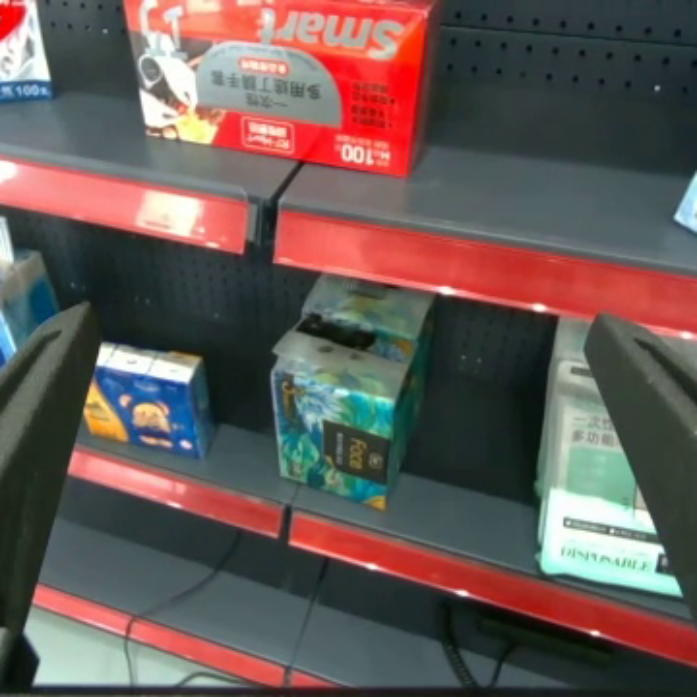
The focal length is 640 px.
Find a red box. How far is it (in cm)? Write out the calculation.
Pixel: (289, 78)
Endpoints: (140, 88), (426, 88)
Apparent span = 426 - 140 = 286 px
Physical span ≈ 23.1 cm
Depth = focal length × physical span / apparent span = 640 × 23.1 / 286 = 51.7 cm
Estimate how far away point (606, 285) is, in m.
0.42
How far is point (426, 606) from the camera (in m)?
0.98
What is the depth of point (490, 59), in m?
0.61
